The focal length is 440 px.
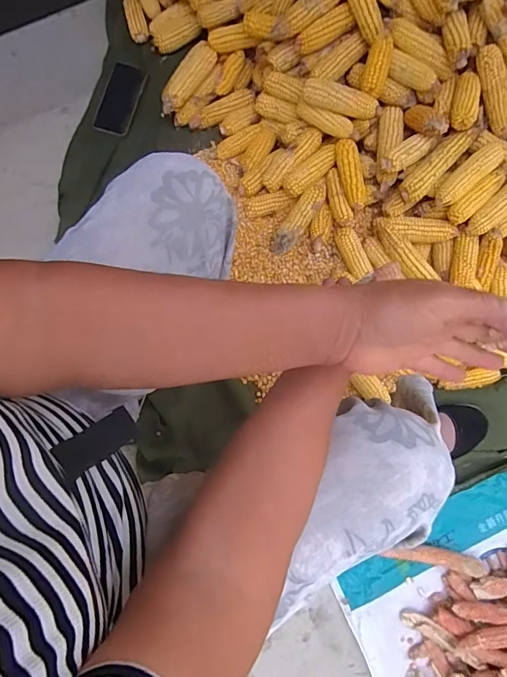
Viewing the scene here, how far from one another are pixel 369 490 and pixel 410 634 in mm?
625

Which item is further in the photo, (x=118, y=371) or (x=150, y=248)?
(x=150, y=248)

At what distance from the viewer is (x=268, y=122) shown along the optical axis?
927mm

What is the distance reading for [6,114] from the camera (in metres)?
1.01

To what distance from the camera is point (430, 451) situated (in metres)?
0.37

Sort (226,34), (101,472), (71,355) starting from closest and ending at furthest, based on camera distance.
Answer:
(71,355) → (101,472) → (226,34)

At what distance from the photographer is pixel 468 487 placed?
812 mm

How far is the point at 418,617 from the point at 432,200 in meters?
0.76

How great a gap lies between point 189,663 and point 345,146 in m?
0.84

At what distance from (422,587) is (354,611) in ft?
0.43

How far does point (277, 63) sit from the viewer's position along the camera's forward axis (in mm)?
884

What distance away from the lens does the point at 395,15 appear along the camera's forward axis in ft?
2.67

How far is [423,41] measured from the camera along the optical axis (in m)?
0.81

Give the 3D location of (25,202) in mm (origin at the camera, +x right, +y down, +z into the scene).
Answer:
(-494, -296, 973)

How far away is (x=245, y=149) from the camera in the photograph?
0.94 metres

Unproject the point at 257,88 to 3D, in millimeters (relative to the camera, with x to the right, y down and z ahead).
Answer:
(10, -551, 962)

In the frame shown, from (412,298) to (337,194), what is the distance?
628 millimetres

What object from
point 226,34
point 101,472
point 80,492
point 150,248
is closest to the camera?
point 80,492

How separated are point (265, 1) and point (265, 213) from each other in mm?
435

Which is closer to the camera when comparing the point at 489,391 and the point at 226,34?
the point at 489,391

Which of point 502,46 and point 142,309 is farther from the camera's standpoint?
point 502,46

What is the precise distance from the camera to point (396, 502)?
13.57 inches

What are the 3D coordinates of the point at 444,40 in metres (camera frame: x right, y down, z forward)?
(0.357, -0.554, 0.798)
